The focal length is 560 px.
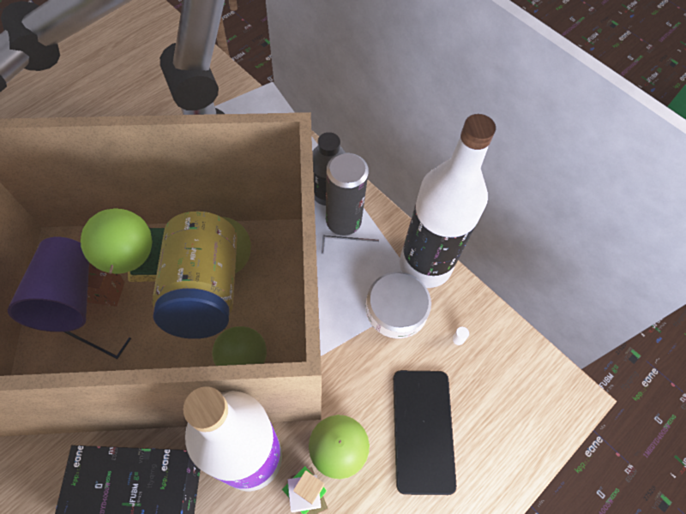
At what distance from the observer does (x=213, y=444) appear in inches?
18.05

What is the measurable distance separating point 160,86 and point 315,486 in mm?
687

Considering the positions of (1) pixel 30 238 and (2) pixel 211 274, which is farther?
(1) pixel 30 238

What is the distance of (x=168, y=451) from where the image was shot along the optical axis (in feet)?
2.01

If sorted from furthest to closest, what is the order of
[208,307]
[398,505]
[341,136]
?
[341,136], [398,505], [208,307]

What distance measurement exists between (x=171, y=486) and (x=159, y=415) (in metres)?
0.07

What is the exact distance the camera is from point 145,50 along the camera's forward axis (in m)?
0.96

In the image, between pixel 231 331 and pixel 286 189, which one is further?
pixel 286 189

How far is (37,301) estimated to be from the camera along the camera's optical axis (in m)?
0.67

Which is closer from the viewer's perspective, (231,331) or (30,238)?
(231,331)

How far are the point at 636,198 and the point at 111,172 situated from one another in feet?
2.45

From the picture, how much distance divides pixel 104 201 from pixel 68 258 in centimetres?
12.6

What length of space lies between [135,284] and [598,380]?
4.164 ft

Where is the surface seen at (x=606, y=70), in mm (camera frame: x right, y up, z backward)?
(361, 255, -767)

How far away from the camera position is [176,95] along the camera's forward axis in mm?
734

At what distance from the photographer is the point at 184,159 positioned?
67.7 cm

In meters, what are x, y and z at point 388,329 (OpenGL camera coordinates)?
(0.059, -0.093, -0.721)

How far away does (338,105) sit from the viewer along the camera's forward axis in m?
1.35

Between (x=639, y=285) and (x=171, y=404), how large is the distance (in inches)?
31.22

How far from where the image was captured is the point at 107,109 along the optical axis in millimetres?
901

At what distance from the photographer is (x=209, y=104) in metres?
0.79

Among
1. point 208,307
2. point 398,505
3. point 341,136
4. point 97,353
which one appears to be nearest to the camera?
point 208,307

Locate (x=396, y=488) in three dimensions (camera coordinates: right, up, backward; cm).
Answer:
(6.4, -27.6, -66.7)
